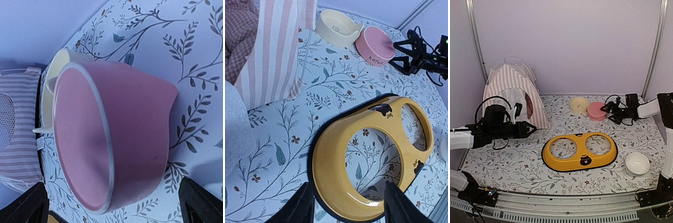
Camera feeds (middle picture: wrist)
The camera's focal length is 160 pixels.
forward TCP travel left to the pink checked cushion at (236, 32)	6 inches.
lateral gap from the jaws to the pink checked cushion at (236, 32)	7 inches to the left.
